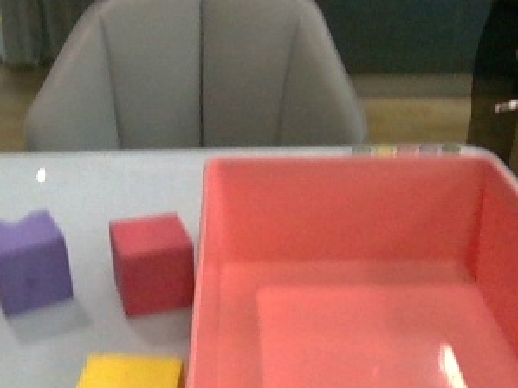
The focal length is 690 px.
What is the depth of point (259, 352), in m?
0.53
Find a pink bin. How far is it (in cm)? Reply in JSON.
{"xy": [404, 298], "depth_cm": 58.3}
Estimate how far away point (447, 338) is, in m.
0.54
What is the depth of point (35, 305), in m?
0.58
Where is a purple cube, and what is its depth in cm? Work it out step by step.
Pixel: (26, 252)
Endpoints: (18, 222), (39, 307)
Span in pixels = √((39 − 18)² + (307 − 222)²) = 88 px
True span ≈ 7.2 cm
Depth = focal length × true span / span in pixels = 690 × 7.2 / 88 = 56.5 cm
